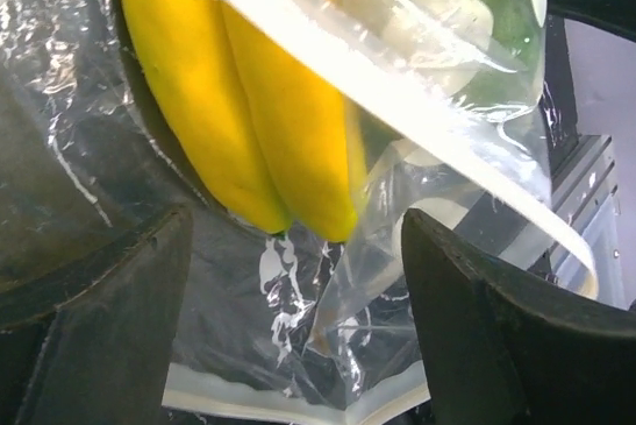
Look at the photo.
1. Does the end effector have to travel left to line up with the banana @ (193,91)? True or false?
true
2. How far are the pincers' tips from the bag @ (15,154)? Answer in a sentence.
I'd put it at 86 mm.
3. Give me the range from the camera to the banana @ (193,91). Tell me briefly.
Approximately 136 mm.
